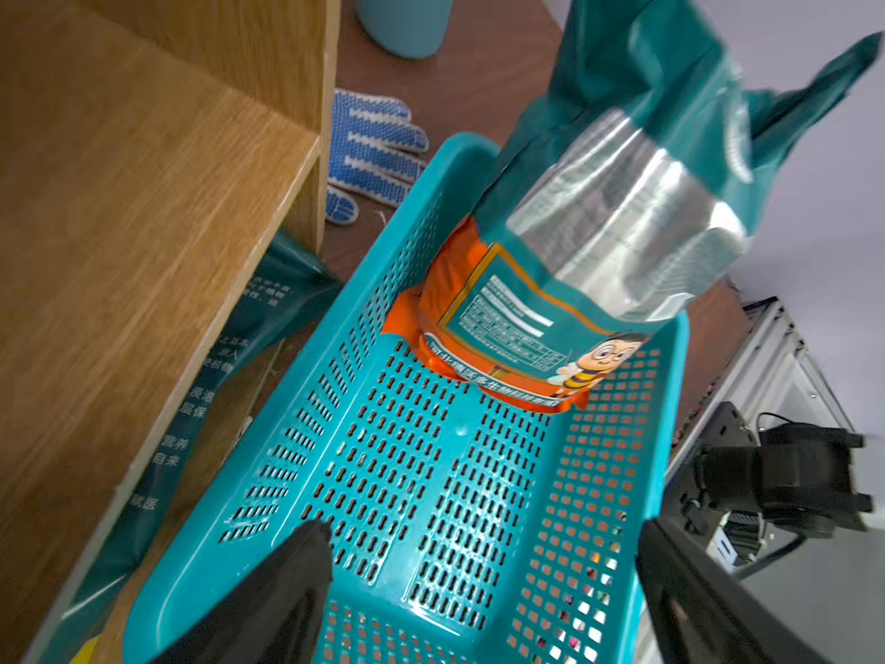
Distance from the fingertips to the teal basket seen at column 483, row 506: 9.8 inches.
